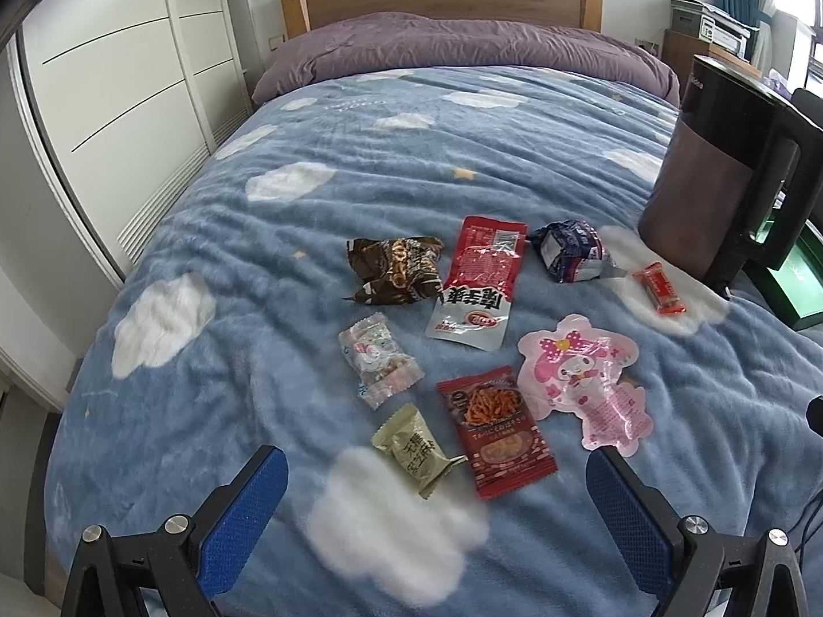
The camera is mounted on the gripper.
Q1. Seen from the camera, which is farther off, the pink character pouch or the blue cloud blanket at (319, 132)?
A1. the blue cloud blanket

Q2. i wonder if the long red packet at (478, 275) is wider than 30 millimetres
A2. yes

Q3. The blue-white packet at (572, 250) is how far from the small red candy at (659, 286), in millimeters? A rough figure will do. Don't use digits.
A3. ninety-eight millimetres

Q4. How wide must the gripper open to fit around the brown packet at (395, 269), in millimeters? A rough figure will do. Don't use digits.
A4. fifty-seven millimetres

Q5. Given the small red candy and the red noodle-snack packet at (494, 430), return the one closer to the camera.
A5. the red noodle-snack packet

